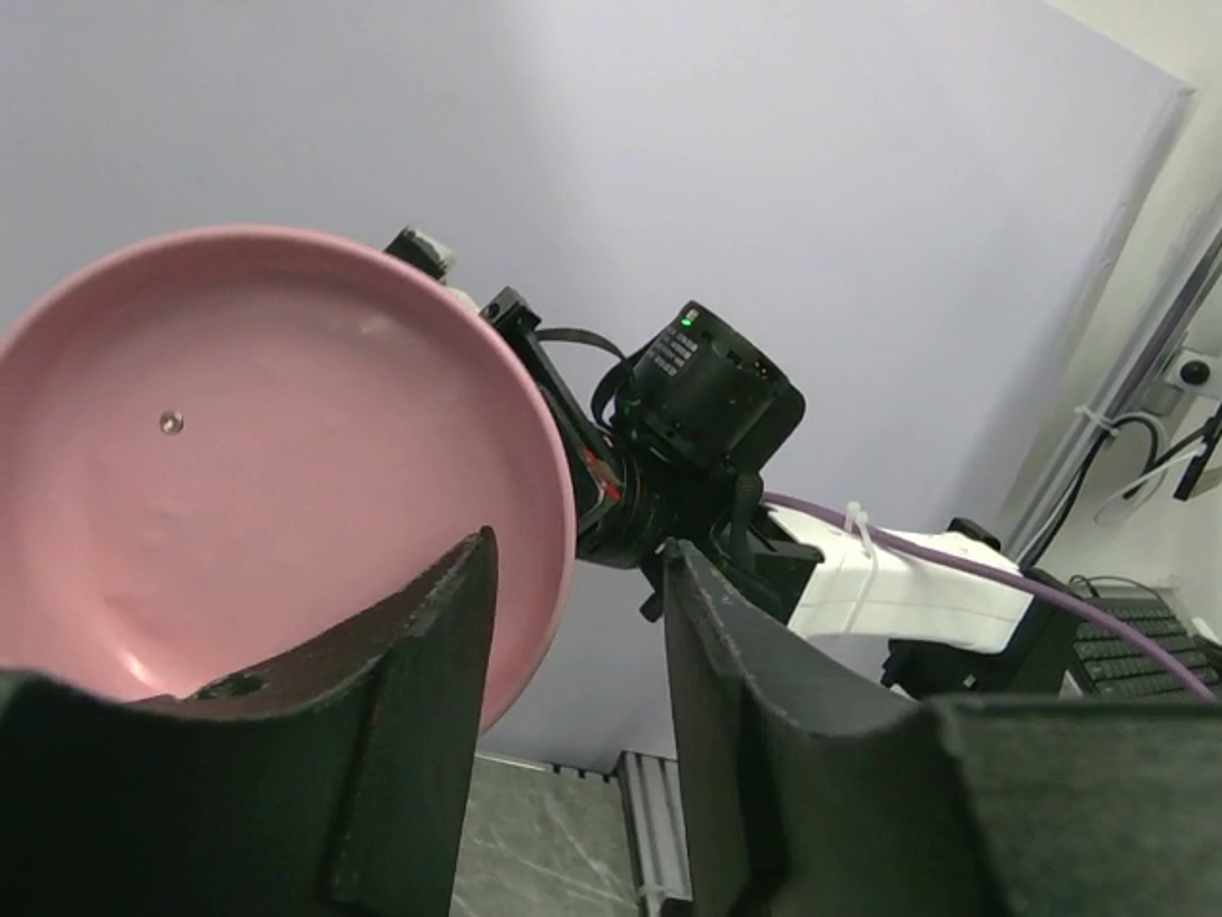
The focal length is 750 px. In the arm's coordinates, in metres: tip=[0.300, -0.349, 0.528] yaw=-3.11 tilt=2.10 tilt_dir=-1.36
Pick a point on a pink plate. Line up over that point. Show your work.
Pink plate: pixel (260, 421)
Going straight down, the gripper lands at: (578, 552)
Offset right in the picture ≈ -0.064 m
Offset up in the picture ≈ -0.002 m
Picture right, in the arm's axes = (cos(yaw), sin(yaw)) = (cos(-3.11), sin(-3.11)) = (-1.000, -0.032)
Picture up, in the arm's axes = (-sin(yaw), cos(yaw)) = (0.032, -1.000)
Move = offset right * picture right + offset up * picture up = -0.064 * (-1.000, -0.032) + (-0.002) * (0.032, -1.000) = (0.064, 0.004) m
Target = tip + move = (0.300, -0.349) + (0.064, 0.004) = (0.364, -0.345) m
Distance to move = sqrt(0.064^2 + 0.004^2) = 0.064 m
Lined up before moving (within 0.02 m)? 0.064 >= 0.02, so no
